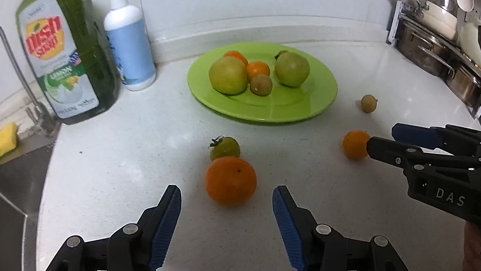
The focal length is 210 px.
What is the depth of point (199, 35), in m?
0.351
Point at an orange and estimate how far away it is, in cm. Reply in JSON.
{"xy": [229, 178], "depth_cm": 15.3}
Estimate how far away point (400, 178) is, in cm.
17.4
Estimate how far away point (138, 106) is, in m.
0.279
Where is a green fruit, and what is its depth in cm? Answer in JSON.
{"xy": [291, 67], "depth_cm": 25.6}
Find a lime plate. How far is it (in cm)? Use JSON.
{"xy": [285, 105], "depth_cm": 25.1}
